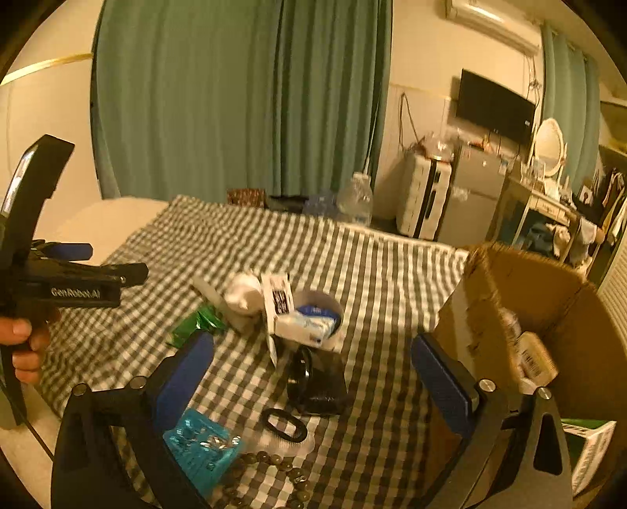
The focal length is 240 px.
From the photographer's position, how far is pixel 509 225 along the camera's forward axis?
1.453 m

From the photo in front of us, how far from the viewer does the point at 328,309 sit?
11.51 inches

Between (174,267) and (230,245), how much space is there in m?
0.106

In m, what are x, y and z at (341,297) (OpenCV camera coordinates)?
(0.039, 0.049, 0.335)

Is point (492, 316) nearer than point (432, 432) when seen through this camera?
Yes

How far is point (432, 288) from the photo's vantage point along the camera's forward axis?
34.8cm

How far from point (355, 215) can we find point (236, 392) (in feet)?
4.669

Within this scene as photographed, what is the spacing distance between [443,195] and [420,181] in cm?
19.5

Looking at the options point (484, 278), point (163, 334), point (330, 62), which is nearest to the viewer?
point (484, 278)

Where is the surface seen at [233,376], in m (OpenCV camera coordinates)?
(-0.087, 0.125, 0.234)

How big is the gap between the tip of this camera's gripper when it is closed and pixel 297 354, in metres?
0.116

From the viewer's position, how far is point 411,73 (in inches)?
51.53

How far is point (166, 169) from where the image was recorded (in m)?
0.913

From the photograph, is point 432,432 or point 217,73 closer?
point 432,432

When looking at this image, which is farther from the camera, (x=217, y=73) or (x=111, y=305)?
(x=217, y=73)

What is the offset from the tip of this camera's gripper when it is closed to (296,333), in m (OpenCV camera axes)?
(-0.018, 0.035, 0.109)

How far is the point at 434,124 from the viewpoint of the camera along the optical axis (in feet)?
4.848

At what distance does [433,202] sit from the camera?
144.2cm

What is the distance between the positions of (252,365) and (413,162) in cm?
158.7

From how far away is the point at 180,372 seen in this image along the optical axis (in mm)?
71

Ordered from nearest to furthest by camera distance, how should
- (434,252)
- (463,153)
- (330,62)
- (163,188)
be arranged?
(434,252) → (163,188) → (463,153) → (330,62)

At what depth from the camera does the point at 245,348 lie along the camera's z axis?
0.267 metres

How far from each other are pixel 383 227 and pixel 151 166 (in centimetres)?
164.0

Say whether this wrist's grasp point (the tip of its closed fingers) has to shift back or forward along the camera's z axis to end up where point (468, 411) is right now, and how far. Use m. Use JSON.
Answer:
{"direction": "back", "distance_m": 0.075}

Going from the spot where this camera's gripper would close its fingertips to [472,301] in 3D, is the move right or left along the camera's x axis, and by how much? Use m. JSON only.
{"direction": "right", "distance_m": 0.131}

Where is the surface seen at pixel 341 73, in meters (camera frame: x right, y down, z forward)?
(0.231, -1.506, 1.493)

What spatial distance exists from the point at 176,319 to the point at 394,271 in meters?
0.336
